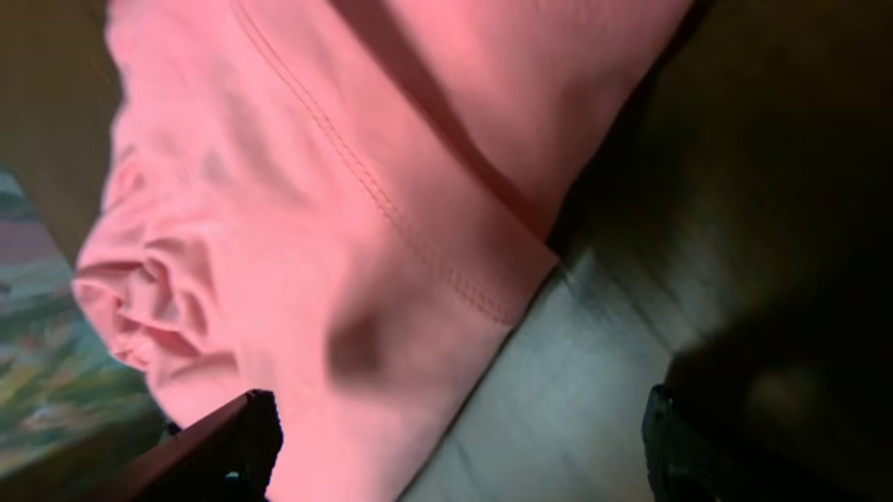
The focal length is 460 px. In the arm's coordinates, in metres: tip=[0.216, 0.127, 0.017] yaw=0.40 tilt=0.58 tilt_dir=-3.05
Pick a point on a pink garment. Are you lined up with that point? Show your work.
Pink garment: pixel (357, 137)
Going straight down, the gripper lands at: (486, 372)
Offset right in the image ≈ -0.020 m
Offset up in the image ≈ 0.055 m
Image right, in the arm's axes = (cos(yaw), sin(yaw)) = (cos(0.40), sin(0.40)) = (0.921, 0.389)
Image up, in the arm's axes = (-sin(yaw), cos(yaw)) = (-0.389, 0.921)
Move = offset right × image right + offset up × image up = -0.020 × (0.921, 0.389) + 0.055 × (-0.389, 0.921) = (-0.040, 0.043) m
New position = tip + move = (0.216, 0.127) + (-0.040, 0.043) = (0.176, 0.170) m
Distance to move = √((-0.040)² + 0.043²) = 0.059 m
Lined up (within 0.02 m)? 0.059 ≥ 0.02, so no
